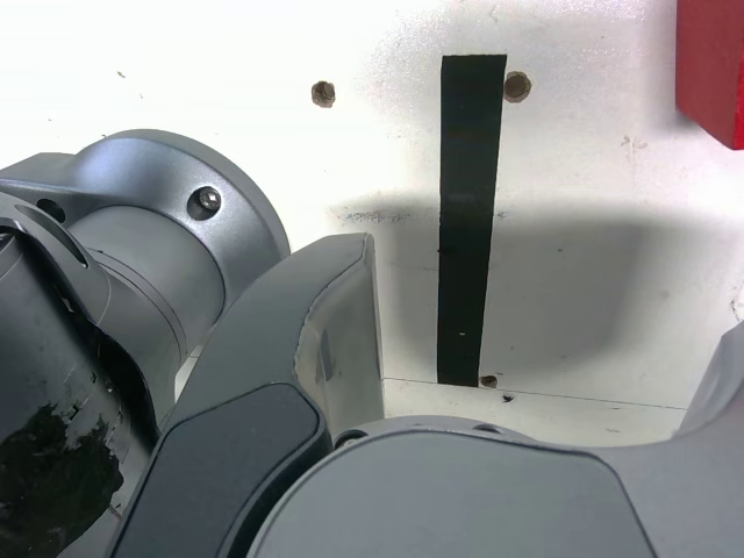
What's the straight black tape strip's width? No need to be exact. Don't use digits.

two centimetres

